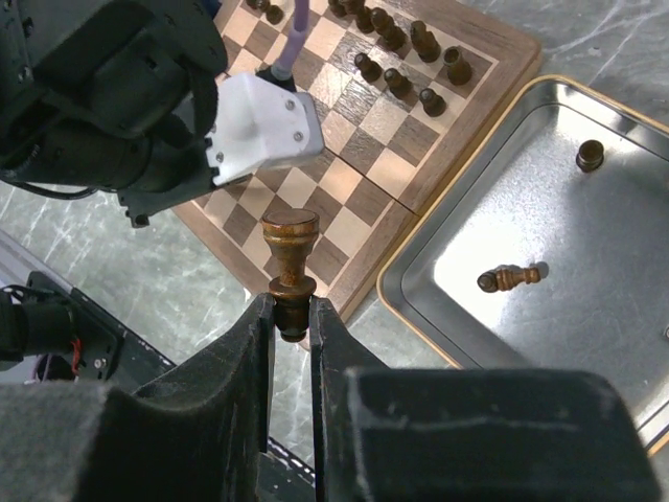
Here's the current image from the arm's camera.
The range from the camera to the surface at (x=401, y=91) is 0.350 m.
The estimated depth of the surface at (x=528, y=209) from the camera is 0.331 m.
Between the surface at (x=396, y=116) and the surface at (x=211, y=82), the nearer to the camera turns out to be the surface at (x=211, y=82).
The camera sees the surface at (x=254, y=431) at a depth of 0.088 m.
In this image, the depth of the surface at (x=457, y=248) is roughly 0.350 m.
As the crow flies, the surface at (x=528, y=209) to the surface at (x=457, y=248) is 0.057 m.
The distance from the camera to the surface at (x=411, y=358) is 0.365 m.
